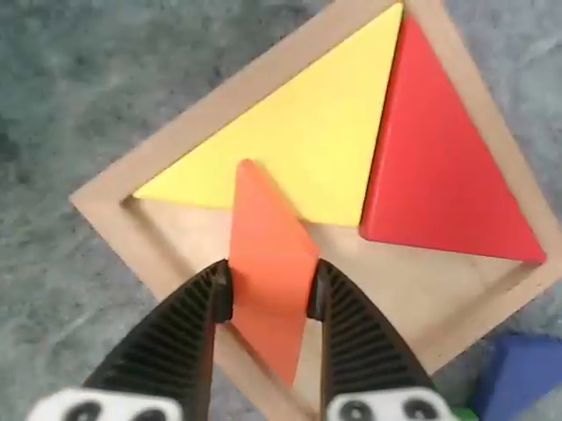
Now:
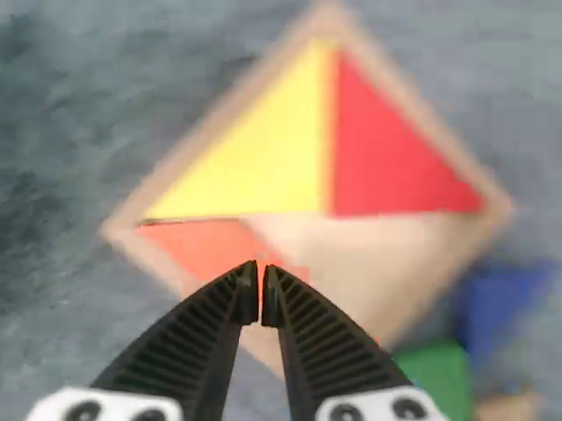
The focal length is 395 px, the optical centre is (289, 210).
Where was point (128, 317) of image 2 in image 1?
[87, 311]
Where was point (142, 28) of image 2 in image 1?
out of view
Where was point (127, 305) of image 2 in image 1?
[88, 296]
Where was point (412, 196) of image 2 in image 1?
[470, 233]
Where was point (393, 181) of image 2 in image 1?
[454, 211]
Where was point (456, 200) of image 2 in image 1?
[517, 248]
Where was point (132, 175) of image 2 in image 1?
[123, 132]
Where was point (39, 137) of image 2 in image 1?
[3, 52]
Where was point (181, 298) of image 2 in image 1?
[159, 302]
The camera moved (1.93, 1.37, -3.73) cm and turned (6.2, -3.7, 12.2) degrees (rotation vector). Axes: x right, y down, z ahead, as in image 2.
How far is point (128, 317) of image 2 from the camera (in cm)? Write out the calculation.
Match in image 1: (87, 311)
Lens distortion: small
Corrected for the turn = (87, 311) rotated by (-6.2, 3.7, -12.2) degrees = (141, 393)
Parallax in y = 393 - 317 = 76 px
Pixels from centre = 393 - 210 = 183 px
Depth = (focal length * move down - pixels from centre * move ahead) / parallax = (395 * 1.37 - 183 * (-3.73)) / 76 = (541.15 - (-682.59)) / 76 = 1223.74 / 76 = 16.1 cm
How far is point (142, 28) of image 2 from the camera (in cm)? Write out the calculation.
Match in image 1: out of view, so can't triangulate
Depth by eye ~ 15.4 cm
